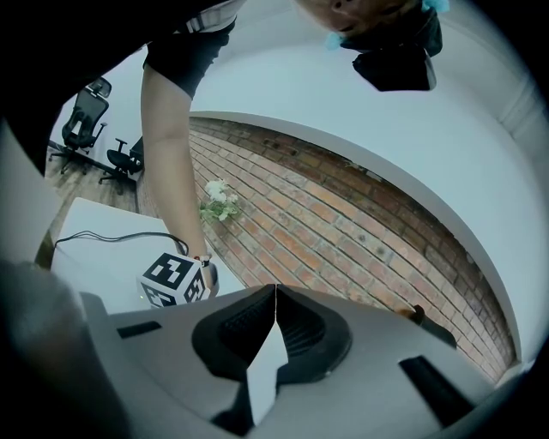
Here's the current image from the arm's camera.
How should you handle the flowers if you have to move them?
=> Gently, without crushing the petals.
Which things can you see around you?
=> A marker cube, a person, a cable, a white table, flowers, office chairs and a brick wall.
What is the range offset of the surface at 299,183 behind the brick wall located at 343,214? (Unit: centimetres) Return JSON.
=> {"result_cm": 8.8}
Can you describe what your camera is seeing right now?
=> A fisheye view past my gripper shows a person reaching down to a cube with black-and-white markers on a white table, with a brick wall, white flowers and office chairs behind.
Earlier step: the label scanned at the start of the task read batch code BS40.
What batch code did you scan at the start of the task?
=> BS40
